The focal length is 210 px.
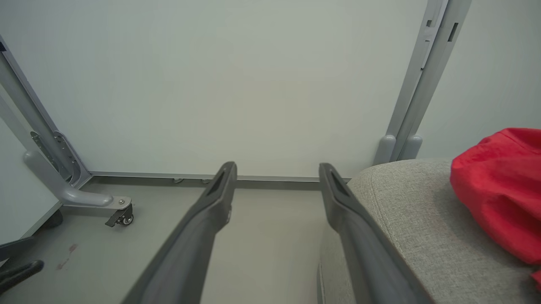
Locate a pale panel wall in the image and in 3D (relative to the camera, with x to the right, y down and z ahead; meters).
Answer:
[236,84], at (-0.079, -0.160, 0.493)

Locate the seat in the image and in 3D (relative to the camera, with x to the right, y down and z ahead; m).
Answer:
(405, 223), at (0.144, 0.077, 0.217)

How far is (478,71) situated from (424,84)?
0.112 meters

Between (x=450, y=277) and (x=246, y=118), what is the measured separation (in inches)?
18.70

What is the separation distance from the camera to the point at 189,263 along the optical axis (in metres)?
0.063

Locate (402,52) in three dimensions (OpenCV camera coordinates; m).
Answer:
(0.283, -0.213, 0.434)

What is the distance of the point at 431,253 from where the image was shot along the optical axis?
0.185 meters

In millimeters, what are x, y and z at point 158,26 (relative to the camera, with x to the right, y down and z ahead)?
(-235, -264, 427)

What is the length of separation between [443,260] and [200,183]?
0.705 metres

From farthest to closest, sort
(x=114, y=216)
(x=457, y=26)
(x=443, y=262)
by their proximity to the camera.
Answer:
(x=114, y=216) → (x=457, y=26) → (x=443, y=262)

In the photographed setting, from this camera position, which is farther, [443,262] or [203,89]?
[203,89]

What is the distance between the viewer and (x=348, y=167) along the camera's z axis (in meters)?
0.621

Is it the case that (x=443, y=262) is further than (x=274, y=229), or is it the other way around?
(x=274, y=229)

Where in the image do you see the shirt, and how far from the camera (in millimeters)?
(498, 190), 155 millimeters

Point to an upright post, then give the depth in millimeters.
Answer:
[423, 84], 472 millimeters

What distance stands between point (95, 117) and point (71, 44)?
19.3cm

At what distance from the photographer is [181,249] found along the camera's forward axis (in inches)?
2.55

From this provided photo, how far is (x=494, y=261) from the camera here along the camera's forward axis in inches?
6.41

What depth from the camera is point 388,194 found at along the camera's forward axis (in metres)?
0.256

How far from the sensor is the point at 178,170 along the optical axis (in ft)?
2.192

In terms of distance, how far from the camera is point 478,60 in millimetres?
425
